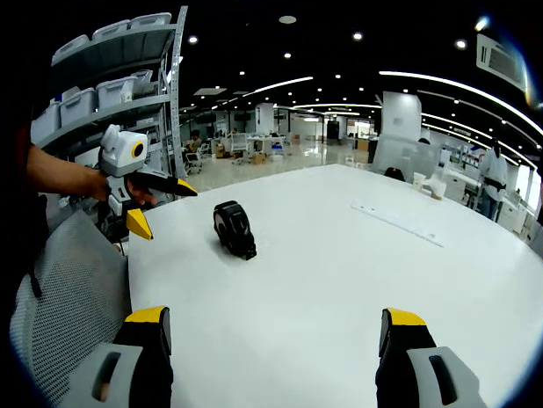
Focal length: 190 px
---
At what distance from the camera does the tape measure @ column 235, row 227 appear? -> 31.2 centimeters
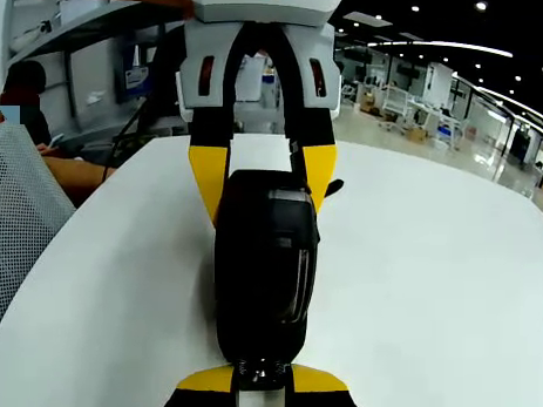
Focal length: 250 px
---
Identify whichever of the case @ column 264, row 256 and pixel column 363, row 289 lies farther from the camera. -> Pixel column 363, row 289
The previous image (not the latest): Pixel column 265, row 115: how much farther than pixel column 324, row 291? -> 508.3 centimeters
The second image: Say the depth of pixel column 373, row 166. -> 39.2 centimeters
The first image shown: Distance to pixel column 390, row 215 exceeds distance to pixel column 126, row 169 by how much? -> 22.9 centimeters
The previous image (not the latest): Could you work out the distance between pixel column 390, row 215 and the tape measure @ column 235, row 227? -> 42.9 centimeters
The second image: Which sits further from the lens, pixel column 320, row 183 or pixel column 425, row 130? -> Pixel column 425, row 130
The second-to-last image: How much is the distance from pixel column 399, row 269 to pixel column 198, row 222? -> 46.7 centimeters
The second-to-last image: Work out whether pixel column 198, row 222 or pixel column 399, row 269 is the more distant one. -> Pixel column 198, row 222
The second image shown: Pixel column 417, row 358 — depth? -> 12.0 centimeters
